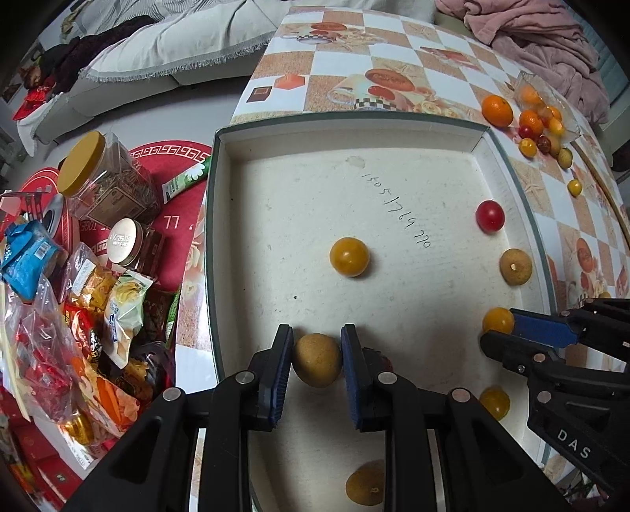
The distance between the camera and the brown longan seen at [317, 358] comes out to 10.2 cm.
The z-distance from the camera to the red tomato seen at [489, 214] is 13.3 cm.
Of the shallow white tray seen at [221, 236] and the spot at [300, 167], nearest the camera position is the shallow white tray seen at [221, 236].
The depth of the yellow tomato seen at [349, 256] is 12.2 cm.
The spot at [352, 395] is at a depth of 7.4 cm.
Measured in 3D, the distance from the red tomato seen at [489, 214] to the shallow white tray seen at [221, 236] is 17.3 cm.
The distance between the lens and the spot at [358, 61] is 19.8 cm.
